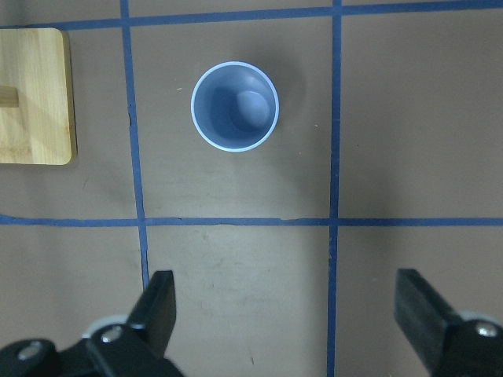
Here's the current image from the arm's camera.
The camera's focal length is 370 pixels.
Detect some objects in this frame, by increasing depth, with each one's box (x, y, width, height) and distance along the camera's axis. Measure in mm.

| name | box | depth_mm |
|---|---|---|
| blue cup | [191, 61, 88, 91] | 426 |
| wooden board | [0, 28, 76, 137] | 442 |

